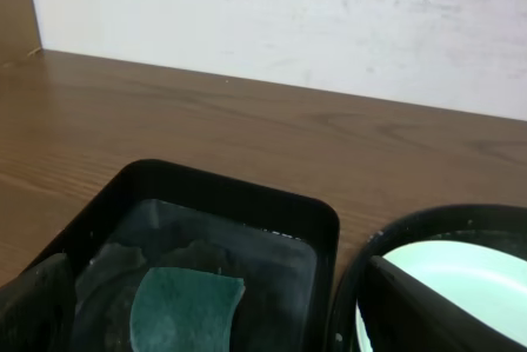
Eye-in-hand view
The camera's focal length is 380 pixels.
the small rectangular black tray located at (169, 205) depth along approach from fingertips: 0.224 m
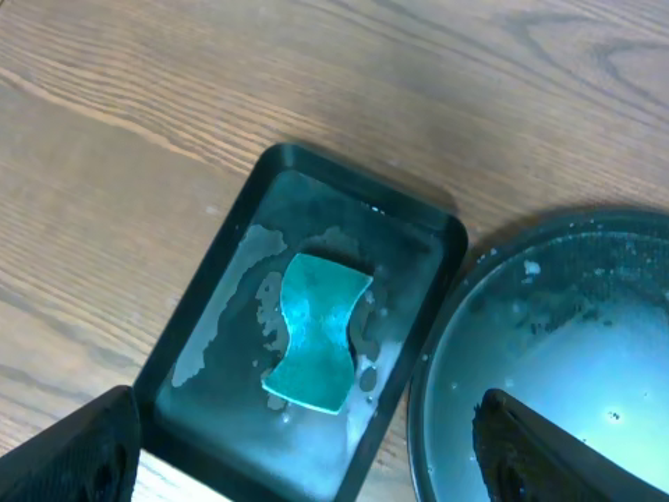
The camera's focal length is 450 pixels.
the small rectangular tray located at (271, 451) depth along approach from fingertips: 0.188 m
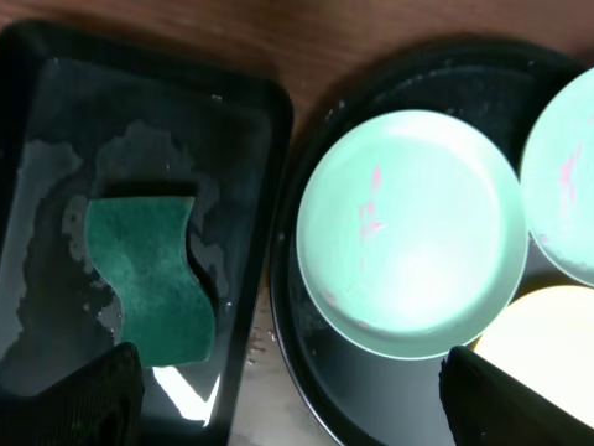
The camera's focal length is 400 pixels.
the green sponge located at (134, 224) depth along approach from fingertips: 0.162 m
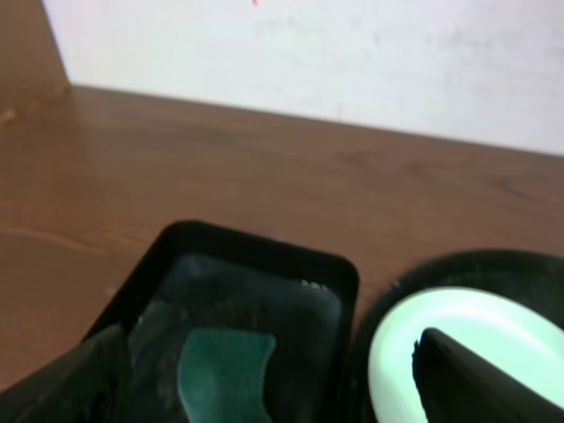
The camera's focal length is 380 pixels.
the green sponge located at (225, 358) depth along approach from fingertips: 0.130 m
